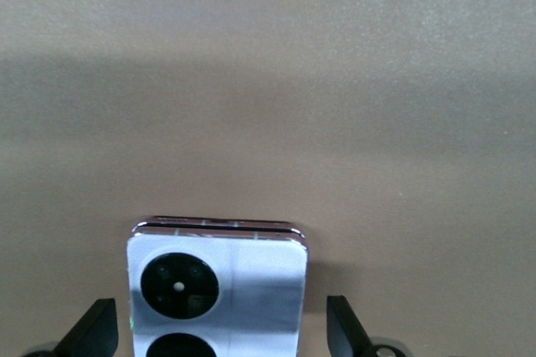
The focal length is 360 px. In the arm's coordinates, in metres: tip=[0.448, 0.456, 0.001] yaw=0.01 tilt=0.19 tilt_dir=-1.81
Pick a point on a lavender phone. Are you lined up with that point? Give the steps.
Lavender phone: at (215, 304)
Where the gripper would land: (222, 302)
Error right in the picture ≈ 0.000 m
Error up in the picture ≈ 0.012 m
Picture right, in the arm's axes = (cos(yaw), sin(yaw)) = (cos(0.01), sin(0.01)) = (1.000, 0.010)
Picture up, in the arm's axes = (-sin(yaw), cos(yaw)) = (-0.010, 1.000)
Move = error right · picture right + error up · picture up = 0.000 · (1.000, 0.010) + 0.012 · (-0.010, 1.000) = (0.000, 0.012) m
Target = tip + move = (0.448, 0.456) + (0.000, 0.012) = (0.448, 0.468) m
Length of the move = √(0.000² + 0.012²) = 0.012 m
Lined up (within 0.02 m)? 0.012 < 0.02, so yes
